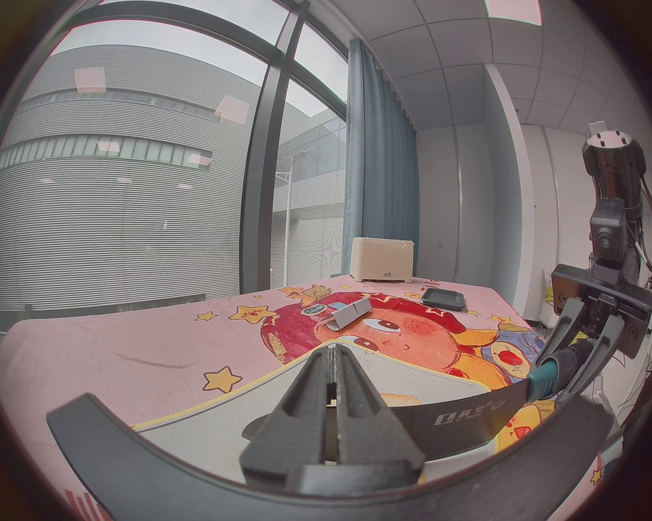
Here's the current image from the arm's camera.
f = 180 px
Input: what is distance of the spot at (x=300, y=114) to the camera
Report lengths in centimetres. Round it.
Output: 93 cm
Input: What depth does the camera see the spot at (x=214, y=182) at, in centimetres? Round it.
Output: 68 cm
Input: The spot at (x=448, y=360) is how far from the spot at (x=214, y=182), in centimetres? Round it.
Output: 94 cm
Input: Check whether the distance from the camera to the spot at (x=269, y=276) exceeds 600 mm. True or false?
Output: true
